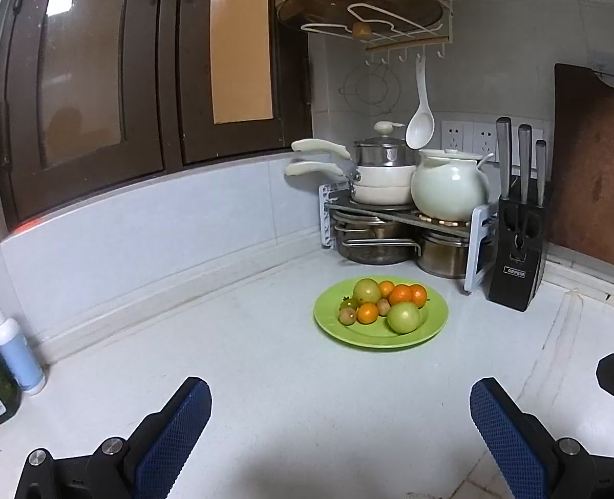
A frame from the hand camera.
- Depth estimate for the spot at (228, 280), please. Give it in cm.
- 66.4 centimeters.
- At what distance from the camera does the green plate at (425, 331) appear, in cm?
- 42.7 centimeters.
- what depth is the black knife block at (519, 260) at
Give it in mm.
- 456 millimeters.
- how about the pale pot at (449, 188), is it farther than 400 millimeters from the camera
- Yes.
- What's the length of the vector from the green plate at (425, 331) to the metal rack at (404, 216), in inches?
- 10.2 inches.
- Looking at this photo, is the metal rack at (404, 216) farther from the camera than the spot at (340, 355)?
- Yes.
